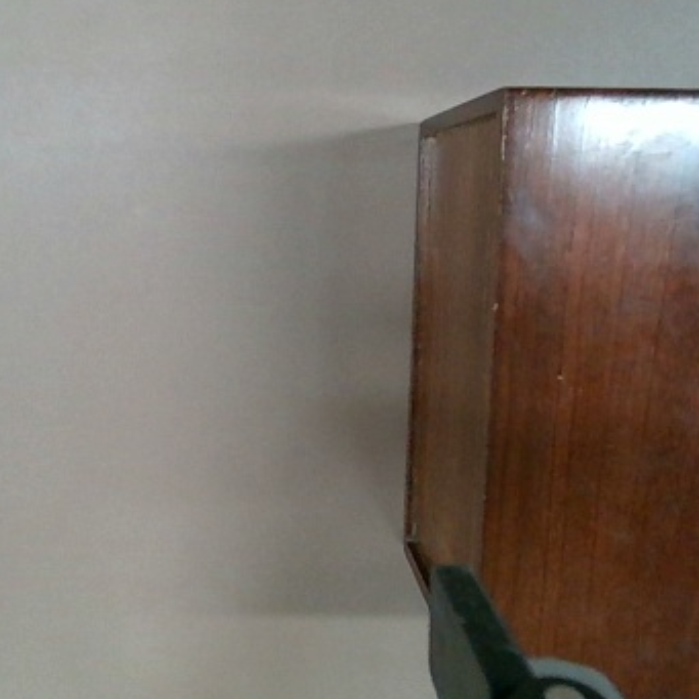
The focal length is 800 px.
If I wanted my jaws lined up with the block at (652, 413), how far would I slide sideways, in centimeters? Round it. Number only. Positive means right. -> +23
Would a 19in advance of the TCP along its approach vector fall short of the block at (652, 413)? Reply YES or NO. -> NO
